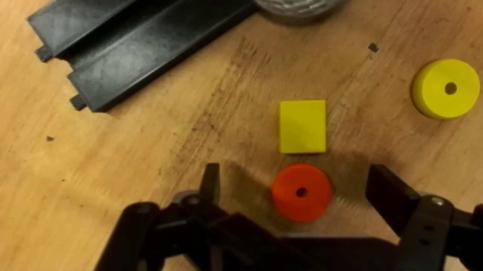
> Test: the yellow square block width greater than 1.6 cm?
Yes.
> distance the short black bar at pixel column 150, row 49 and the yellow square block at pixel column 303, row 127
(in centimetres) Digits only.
9.9
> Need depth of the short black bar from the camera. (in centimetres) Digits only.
15.6
